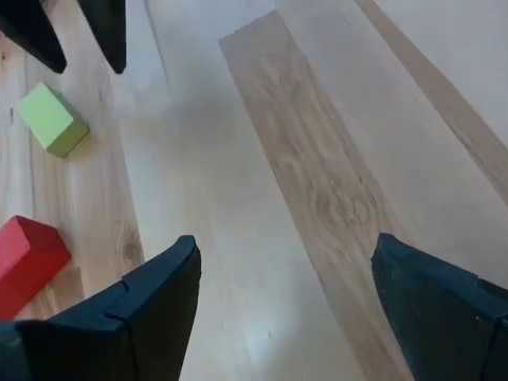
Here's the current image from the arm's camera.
Input: gripper aperture needed for the green block @ x=51, y=120? Reply in plain English.
Output: For the green block @ x=51, y=120, the width is 0.032 m.
Input: Is the red block @ x=5, y=268 farther from the camera than the green block @ x=51, y=120, or is it the other way around? Reply in plain English.
Output: Checking the red block @ x=5, y=268 against the green block @ x=51, y=120, the farther from the camera turns out to be the green block.
